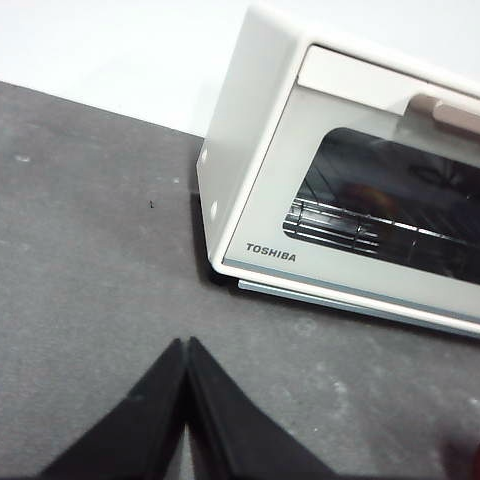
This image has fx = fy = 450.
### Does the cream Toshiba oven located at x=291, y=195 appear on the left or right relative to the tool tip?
Right.

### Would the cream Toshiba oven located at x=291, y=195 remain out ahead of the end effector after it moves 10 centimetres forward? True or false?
True.

